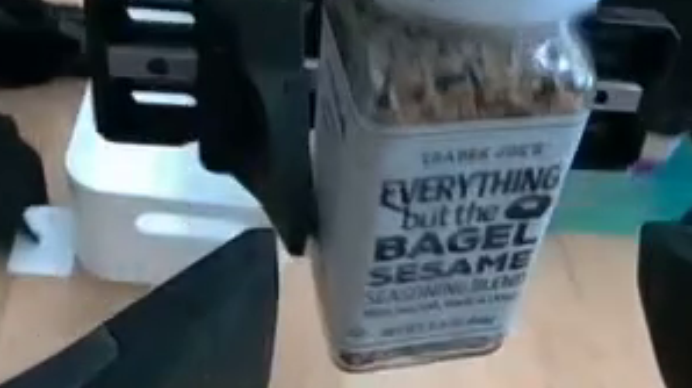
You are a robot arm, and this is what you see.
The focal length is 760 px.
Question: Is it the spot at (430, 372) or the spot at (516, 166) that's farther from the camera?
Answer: the spot at (430, 372)

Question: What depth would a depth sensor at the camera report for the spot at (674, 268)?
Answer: ~9 centimetres

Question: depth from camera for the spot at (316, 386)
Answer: ~44 centimetres

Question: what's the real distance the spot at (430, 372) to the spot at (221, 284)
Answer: ~40 centimetres

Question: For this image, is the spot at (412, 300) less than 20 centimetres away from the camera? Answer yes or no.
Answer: yes

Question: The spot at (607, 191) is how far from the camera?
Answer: ~56 centimetres

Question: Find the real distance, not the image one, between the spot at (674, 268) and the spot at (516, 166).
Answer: ~5 centimetres

